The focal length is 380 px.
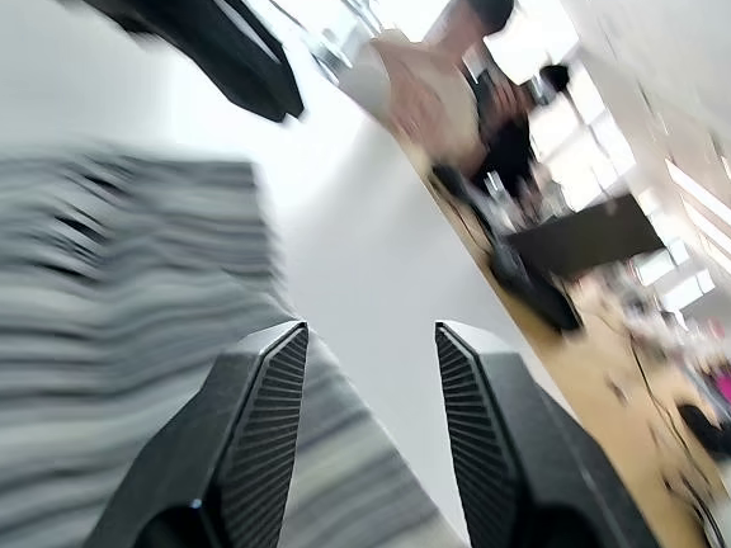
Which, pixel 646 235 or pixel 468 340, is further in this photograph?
pixel 646 235

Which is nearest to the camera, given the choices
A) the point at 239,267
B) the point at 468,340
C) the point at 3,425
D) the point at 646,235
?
the point at 468,340

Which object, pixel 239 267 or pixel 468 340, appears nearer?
pixel 468 340

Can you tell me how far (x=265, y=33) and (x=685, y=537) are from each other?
604mm

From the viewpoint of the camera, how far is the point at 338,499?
16.4cm

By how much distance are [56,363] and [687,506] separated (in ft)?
2.197

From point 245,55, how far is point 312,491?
0.189 meters

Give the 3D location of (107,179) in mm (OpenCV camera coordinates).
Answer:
(-139, -50, 218)

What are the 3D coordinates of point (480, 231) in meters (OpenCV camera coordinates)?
(0.234, -0.085, 0.786)

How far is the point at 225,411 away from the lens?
0.202ft

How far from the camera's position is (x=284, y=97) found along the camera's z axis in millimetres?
185

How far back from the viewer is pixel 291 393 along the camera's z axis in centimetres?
8.5

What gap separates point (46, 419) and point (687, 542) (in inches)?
22.76

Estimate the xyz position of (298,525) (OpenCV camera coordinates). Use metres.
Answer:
(-0.027, 0.100, 0.146)

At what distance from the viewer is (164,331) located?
0.171 m

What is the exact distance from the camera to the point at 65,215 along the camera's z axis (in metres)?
0.185

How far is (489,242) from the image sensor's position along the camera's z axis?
2.494 feet

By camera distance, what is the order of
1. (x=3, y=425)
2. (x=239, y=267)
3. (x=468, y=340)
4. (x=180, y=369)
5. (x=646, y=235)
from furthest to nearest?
(x=646, y=235) > (x=239, y=267) > (x=180, y=369) > (x=3, y=425) > (x=468, y=340)

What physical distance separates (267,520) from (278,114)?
0.170m

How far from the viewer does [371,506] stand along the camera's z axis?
171mm

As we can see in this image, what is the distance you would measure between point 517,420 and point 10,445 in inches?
5.67

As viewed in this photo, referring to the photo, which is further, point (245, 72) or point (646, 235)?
point (646, 235)

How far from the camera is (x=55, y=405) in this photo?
5.03 inches
